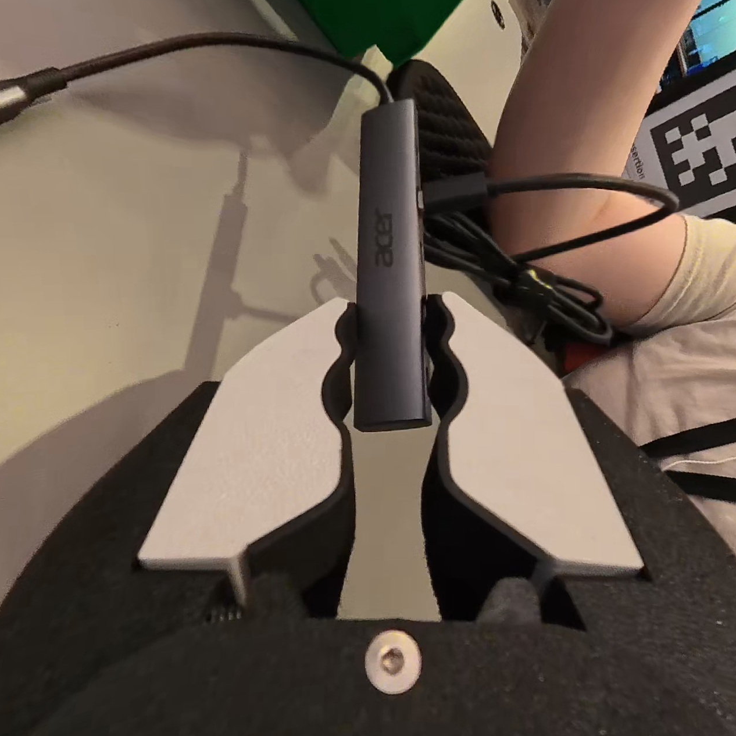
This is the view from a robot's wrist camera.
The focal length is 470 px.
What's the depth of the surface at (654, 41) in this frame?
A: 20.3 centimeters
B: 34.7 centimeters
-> A: 20.3 centimeters
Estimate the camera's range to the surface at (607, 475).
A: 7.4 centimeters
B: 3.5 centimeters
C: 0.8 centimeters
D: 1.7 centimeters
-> A: 7.4 centimeters
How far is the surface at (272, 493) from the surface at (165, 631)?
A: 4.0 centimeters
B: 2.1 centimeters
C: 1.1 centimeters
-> B: 2.1 centimeters
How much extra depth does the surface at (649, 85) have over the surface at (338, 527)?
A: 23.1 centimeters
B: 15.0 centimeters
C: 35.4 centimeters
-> B: 15.0 centimeters
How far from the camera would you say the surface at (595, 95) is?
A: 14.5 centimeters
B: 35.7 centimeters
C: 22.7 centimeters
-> C: 22.7 centimeters
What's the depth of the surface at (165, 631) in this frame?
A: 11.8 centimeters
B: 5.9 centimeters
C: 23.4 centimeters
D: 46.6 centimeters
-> B: 5.9 centimeters
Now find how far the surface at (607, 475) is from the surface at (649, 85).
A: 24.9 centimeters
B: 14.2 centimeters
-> A: 24.9 centimeters
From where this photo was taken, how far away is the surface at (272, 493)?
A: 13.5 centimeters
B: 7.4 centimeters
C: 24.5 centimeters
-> B: 7.4 centimeters
